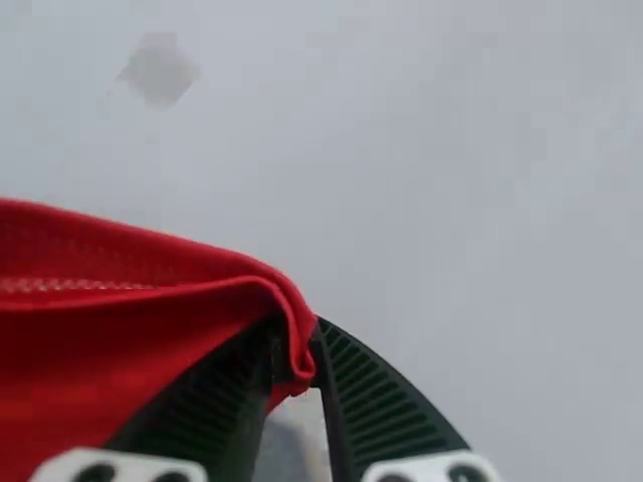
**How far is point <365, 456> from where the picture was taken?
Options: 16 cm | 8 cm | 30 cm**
8 cm

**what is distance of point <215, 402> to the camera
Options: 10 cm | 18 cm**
10 cm

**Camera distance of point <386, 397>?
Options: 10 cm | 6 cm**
10 cm

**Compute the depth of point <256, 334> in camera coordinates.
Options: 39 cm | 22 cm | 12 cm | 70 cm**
12 cm

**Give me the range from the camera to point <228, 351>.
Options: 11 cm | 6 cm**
11 cm

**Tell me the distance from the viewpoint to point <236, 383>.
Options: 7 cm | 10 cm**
10 cm

